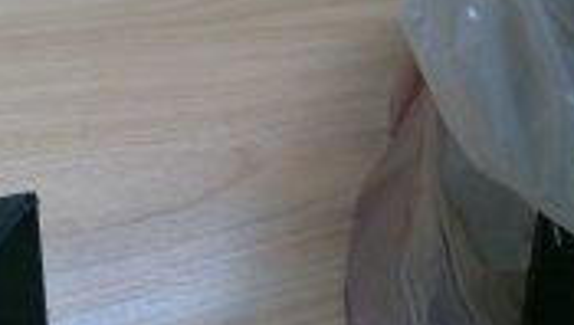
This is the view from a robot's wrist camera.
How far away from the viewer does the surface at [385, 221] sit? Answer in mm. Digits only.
167
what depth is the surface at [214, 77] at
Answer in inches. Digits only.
7
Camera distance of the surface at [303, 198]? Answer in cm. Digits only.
17
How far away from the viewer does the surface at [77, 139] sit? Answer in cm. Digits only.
16
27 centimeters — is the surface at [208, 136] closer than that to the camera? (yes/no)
Yes.
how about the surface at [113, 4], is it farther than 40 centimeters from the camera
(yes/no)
No.
